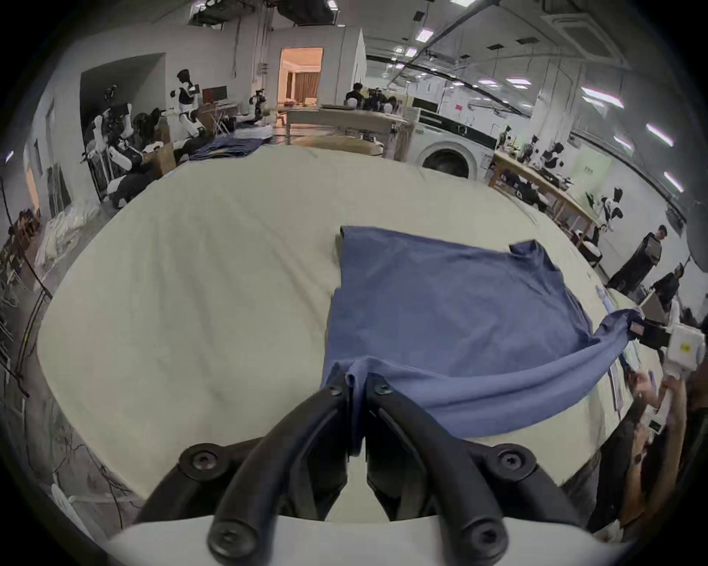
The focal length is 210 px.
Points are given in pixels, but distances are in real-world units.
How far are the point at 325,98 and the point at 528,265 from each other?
20.099 ft

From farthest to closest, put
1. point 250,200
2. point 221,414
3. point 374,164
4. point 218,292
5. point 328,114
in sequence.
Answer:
point 328,114
point 374,164
point 250,200
point 218,292
point 221,414

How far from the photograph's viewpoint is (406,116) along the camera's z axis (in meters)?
1.14

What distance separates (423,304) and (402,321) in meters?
0.05

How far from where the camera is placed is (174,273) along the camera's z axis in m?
0.25

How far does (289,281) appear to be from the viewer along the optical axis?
28.0cm

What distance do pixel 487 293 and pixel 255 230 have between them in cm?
42.7

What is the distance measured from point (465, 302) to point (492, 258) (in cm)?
16.7

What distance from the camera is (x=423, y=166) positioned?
120.8cm

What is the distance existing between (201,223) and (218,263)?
14.3 cm

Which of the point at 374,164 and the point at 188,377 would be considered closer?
the point at 188,377

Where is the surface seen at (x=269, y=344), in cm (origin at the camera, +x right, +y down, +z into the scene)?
(-9.5, 6.9, 21.8)

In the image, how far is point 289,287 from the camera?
0.27 m

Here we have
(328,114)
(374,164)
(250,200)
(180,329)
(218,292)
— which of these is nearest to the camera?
(180,329)

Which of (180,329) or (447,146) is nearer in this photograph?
(180,329)

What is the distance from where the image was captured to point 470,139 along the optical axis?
99.7 cm

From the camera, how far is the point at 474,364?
0.776 ft

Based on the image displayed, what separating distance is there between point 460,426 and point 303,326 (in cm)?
20.1

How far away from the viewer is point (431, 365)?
230 mm

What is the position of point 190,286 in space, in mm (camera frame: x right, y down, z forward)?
(-236, 4, 244)

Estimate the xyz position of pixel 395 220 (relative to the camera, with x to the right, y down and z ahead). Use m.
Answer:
(0.088, -0.135, 0.434)

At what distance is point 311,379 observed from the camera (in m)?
0.20

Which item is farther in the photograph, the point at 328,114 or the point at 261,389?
the point at 328,114
